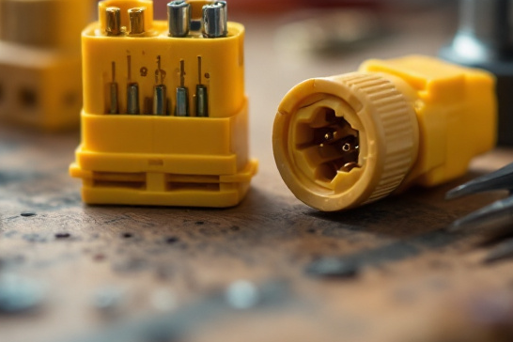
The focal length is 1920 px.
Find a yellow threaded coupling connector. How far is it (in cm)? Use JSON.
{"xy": [381, 129], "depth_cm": 23.3}
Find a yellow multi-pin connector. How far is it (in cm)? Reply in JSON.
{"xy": [163, 107], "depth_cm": 24.2}
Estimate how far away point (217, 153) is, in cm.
24.1
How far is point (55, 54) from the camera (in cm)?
28.5
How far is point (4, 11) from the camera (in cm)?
28.7
